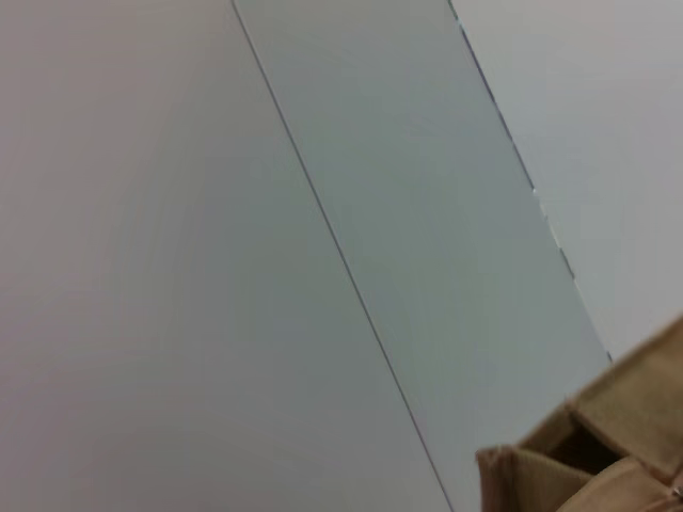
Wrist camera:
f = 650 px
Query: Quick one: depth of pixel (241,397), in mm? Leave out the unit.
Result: 441
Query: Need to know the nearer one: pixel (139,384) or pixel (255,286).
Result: pixel (139,384)
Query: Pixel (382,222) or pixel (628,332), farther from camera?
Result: pixel (628,332)
